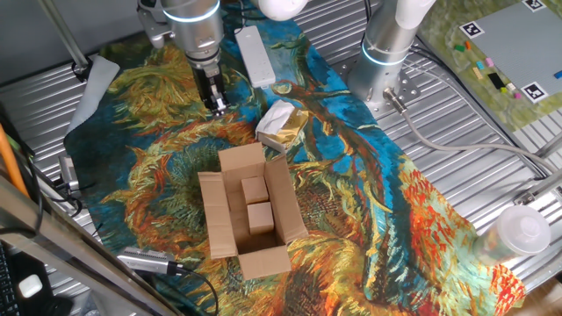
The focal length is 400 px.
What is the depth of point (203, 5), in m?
0.68
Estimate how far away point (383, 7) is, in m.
0.96
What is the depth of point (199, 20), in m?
0.70
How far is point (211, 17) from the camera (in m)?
0.70
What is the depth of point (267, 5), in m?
0.62
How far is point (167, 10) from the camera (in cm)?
68.7
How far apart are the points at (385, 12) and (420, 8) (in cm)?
7.9
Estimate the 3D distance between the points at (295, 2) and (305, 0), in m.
0.02
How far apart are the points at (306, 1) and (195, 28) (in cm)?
19.8
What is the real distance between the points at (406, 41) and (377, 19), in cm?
9.3
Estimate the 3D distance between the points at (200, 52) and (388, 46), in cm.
50.8
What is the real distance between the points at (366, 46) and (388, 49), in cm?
6.8
